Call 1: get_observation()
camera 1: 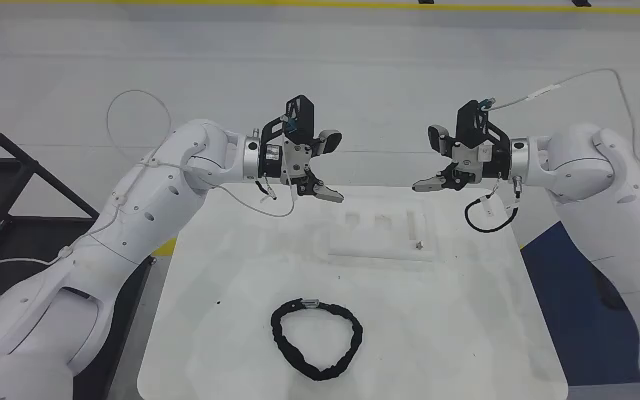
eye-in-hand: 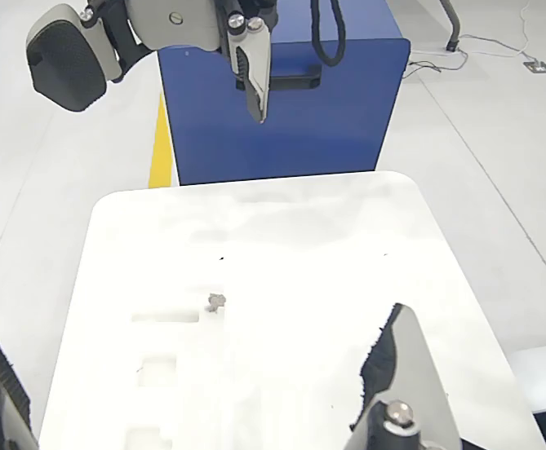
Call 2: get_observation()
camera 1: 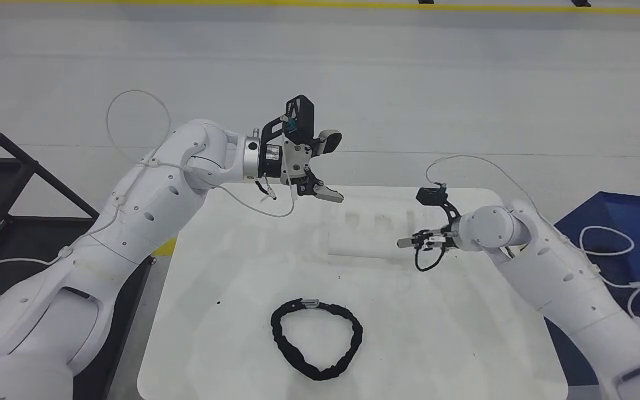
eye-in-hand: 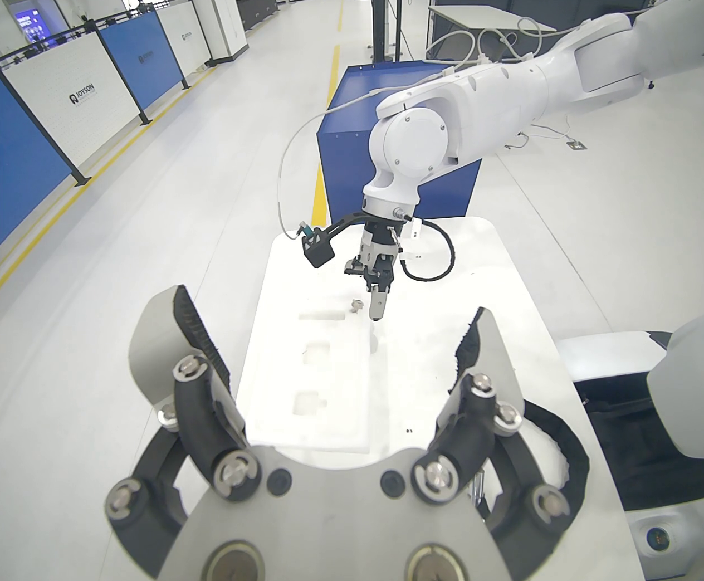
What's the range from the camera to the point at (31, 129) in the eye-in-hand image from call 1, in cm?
Around 196.9 cm.
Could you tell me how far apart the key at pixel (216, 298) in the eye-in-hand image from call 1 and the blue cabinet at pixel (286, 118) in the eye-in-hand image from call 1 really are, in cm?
Around 37.9 cm.
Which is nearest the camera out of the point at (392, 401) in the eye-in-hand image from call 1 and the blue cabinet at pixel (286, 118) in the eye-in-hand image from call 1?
The point at (392, 401) in the eye-in-hand image from call 1.
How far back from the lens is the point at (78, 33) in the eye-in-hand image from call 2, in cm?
Around 233.8 cm.
